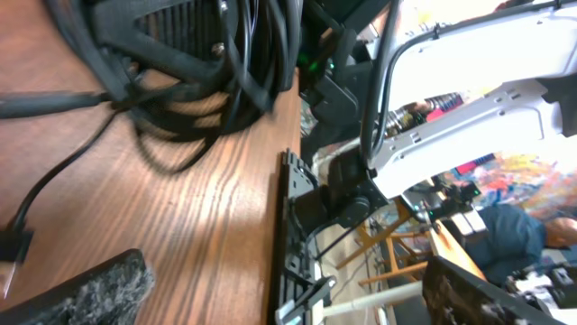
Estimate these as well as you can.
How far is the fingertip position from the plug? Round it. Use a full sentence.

The straight-line distance between the gripper tips and the plug is 9 inches.

